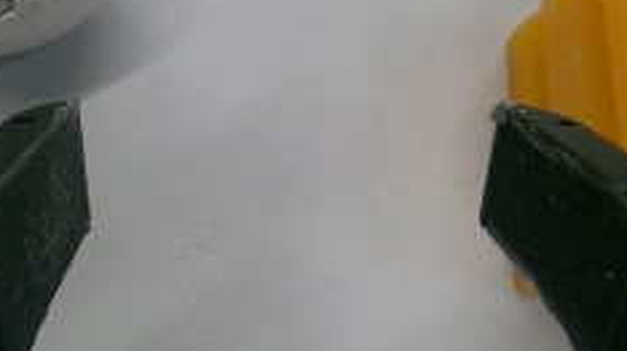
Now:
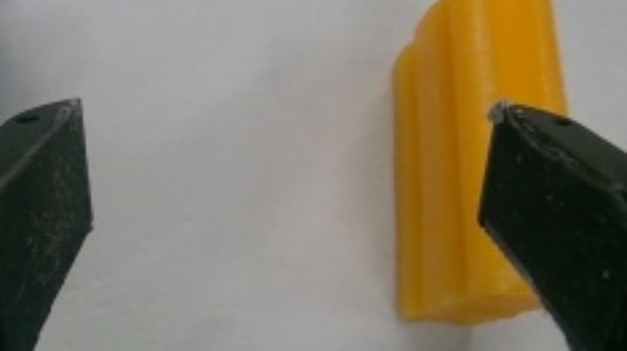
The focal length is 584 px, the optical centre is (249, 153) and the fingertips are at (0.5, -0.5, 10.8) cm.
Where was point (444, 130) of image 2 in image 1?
[591, 91]
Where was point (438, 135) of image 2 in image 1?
[580, 97]
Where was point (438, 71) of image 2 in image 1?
[581, 32]
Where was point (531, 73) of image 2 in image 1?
out of view
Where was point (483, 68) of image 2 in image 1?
out of view
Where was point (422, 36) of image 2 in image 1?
[553, 3]
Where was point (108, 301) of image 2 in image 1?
[219, 249]
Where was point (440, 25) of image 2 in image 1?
out of view
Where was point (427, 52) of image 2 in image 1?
[565, 15]
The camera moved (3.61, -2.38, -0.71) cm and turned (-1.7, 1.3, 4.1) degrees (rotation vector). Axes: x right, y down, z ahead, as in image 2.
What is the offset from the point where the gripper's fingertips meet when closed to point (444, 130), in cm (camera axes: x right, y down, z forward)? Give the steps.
Same point in image 1: (591, 91)
Lens distortion: small
Corrected for the turn = (591, 91) rotated by (1.7, -1.3, -4.1) degrees = (569, 51)
Parallax in x = 569 − 444 = 125 px
Pixels from centre = 569 − 249 = 320 px
Depth = (focal length × move right − pixels from centre × move ahead) / parallax = (584 × 3.61 − 320 × (-0.71)) / 125 = (2108.24 − (-227.2)) / 125 = 2335.44 / 125 = 18.7 cm
Right of the camera = (x − centre x) × depth / focal length = (444 − 249) × 18.7 / 584 = 6.2 cm
Down from the camera = (y − centre y) × depth / focal length = (130 − 153) × 18.7 / 584 = -0.7 cm
Offset = (right, down, depth) − fingertips = (6.2, -0.7, 18.7) − (0.5, -0.5, 10.8) = (5.7, -0.2, 7.9) cm
Between the fingers? no
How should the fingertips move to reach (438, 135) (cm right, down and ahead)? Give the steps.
Same point in image 1: (580, 97)
Lens distortion: small
Corrected for the turn = (580, 97) rotated by (1.7, -1.3, -4.1) degrees = (559, 57)
Parallax in x = 559 − 438 = 121 px
Pixels from centre = 559 − 249 = 310 px
Depth = (focal length × move right − pixels from centre × move ahead) / parallax = (584 × 3.61 − 310 × (-0.71)) / 121 = (2108.24 − (-220.1)) / 121 = 2328.34 / 121 = 19.2 cm
Right of the camera = (x − centre x) × depth / focal length = (438 − 249) × 19.2 / 584 = 6.2 cm
Down from the camera = (y − centre y) × depth / focal length = (135 − 153) × 19.2 / 584 = -0.6 cm
Offset = (right, down, depth) − fingertips = (6.2, -0.6, 19.2) − (0.5, -0.5, 10.8) = (5.7, -0.1, 8.4) cm
Between the fingers? no
